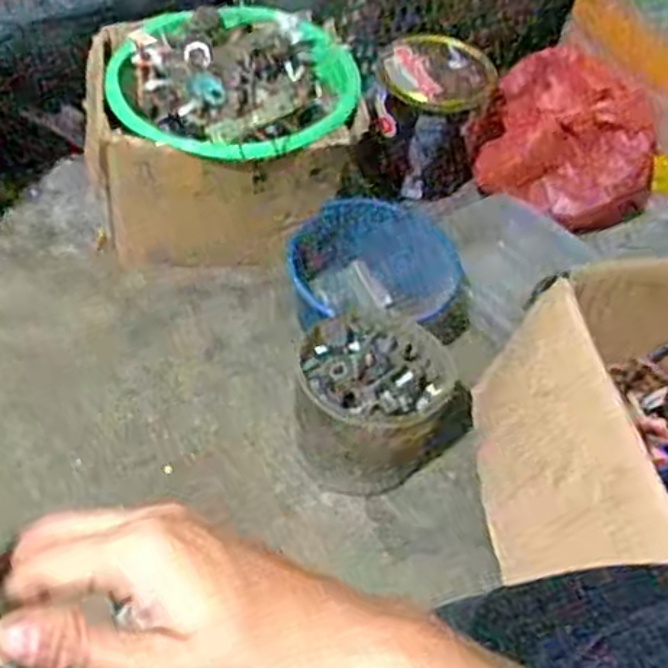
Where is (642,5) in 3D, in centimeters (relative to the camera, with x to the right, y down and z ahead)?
(37.1, -40.4, 116.7)

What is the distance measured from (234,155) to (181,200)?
100mm

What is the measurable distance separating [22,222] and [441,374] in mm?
563

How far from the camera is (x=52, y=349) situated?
0.98 metres

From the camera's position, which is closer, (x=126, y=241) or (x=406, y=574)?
(x=406, y=574)

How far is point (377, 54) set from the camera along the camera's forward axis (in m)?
1.14

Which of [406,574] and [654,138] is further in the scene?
[654,138]

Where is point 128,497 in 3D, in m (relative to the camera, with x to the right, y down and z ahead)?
(-0.210, 0.166, 0.891)

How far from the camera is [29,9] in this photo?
3.451 ft

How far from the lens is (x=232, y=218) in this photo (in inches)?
41.12

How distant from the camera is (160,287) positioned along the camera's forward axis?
42.09 inches

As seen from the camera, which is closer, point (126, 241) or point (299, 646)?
point (299, 646)

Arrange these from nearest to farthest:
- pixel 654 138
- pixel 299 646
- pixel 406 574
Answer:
pixel 299 646 → pixel 406 574 → pixel 654 138

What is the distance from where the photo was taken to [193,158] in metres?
0.95

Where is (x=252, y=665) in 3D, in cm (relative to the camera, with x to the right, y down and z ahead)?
(-2.6, 10.4, 28.3)

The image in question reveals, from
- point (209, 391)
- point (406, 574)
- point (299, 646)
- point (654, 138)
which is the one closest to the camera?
point (299, 646)

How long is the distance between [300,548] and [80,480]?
0.23 metres

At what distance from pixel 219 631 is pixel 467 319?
811 mm

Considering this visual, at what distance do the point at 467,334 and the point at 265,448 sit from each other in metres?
0.28

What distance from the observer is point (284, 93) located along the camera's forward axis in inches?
38.99

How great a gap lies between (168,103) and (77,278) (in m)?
0.24

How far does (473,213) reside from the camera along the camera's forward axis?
46.39 inches

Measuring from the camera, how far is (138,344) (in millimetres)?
1007
